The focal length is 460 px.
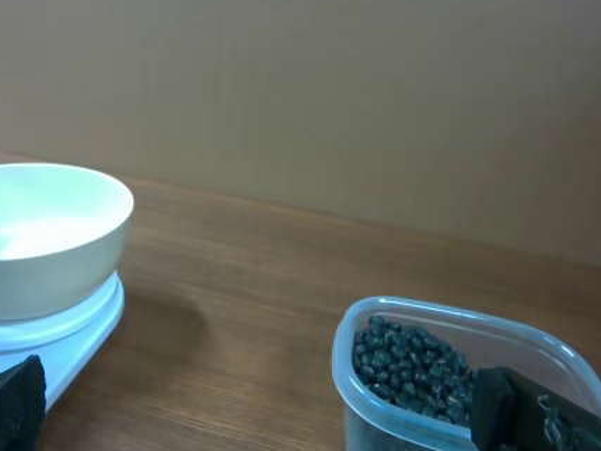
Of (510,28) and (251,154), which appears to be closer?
(510,28)

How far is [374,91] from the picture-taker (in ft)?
1.845

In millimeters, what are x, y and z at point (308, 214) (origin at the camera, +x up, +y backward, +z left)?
(15, -625, -10)

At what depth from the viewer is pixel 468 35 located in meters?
0.522

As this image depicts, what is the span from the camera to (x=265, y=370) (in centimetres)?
35.2

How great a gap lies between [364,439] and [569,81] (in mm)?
465

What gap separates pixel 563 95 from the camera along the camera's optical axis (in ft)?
1.748

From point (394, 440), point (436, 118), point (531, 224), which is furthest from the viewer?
point (531, 224)

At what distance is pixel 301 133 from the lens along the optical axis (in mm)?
598

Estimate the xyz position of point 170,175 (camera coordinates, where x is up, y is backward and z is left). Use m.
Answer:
(0.073, -0.654, 0.192)

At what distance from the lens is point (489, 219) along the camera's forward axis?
607mm

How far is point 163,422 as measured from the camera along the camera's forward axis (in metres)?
0.295

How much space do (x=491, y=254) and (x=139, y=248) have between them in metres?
0.431

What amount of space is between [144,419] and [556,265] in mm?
526

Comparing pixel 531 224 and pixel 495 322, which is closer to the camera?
pixel 495 322

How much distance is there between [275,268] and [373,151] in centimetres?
21.3

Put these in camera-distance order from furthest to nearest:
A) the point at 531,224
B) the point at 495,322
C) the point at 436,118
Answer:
1. the point at 531,224
2. the point at 436,118
3. the point at 495,322

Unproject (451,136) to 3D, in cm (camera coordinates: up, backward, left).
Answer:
(10.9, -57.1, -18.4)

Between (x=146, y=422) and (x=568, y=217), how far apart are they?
0.545 metres

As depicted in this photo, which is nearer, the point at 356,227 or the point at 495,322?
the point at 495,322

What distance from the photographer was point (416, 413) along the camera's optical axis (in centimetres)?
25.0

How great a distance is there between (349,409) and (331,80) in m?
0.409

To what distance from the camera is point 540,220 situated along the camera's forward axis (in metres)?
0.598
